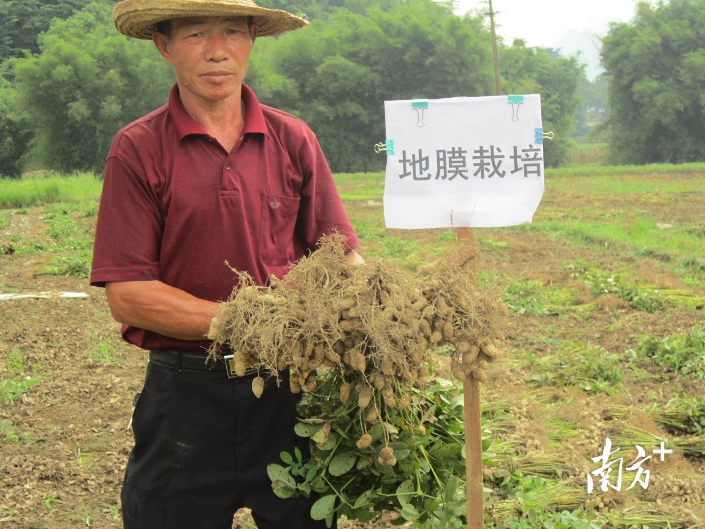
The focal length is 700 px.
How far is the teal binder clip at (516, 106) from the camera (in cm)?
189.8
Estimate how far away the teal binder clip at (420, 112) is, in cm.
190.1
